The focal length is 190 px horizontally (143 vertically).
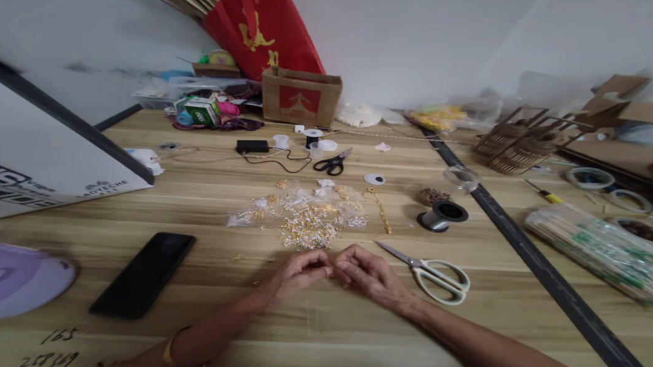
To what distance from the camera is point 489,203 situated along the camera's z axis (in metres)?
0.519

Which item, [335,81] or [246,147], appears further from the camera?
[335,81]

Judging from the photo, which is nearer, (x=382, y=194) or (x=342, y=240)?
(x=342, y=240)

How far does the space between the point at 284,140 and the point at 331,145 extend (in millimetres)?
152

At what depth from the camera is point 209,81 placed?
78.0 cm

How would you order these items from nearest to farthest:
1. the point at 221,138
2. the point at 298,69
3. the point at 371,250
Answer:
the point at 371,250, the point at 221,138, the point at 298,69

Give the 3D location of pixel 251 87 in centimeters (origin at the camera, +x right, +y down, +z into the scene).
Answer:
(-29.5, -48.9, 78.1)

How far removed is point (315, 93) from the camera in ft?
2.179

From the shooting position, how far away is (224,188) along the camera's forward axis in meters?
0.461

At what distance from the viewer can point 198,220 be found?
1.212 ft

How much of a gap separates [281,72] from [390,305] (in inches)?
36.11

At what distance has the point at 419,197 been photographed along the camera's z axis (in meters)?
0.497

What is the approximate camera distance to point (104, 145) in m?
0.355

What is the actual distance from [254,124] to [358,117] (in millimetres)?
412

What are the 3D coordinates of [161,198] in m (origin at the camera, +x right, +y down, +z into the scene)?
(-0.382, 0.045, 0.413)

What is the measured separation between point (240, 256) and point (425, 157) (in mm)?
660

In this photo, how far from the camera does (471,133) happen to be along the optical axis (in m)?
0.860

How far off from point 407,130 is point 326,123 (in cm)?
33.4

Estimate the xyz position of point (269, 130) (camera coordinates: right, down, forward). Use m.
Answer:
(-0.208, -0.249, 0.707)

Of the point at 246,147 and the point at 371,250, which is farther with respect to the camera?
the point at 246,147

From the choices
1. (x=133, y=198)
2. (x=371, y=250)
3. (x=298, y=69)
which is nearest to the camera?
(x=371, y=250)

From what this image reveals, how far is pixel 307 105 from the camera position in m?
0.701

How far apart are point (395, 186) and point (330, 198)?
195mm
